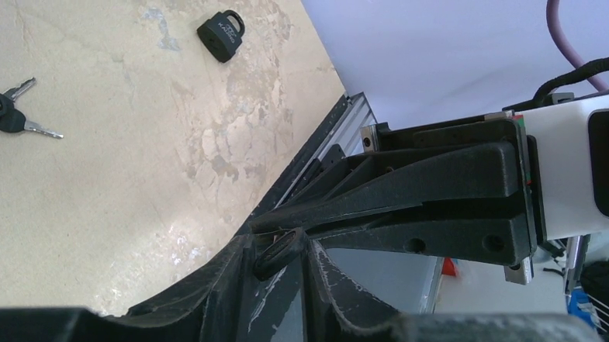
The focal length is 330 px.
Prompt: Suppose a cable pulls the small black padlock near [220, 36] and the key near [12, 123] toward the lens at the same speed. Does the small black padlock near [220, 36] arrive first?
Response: No.

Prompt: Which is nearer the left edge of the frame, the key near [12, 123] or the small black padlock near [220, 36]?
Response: The key.

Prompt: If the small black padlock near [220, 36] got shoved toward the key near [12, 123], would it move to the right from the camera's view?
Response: No.

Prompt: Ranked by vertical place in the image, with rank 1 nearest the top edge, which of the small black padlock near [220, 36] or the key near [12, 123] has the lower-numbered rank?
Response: The small black padlock.

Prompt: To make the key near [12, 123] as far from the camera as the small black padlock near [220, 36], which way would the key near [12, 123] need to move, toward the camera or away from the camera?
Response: Away from the camera.

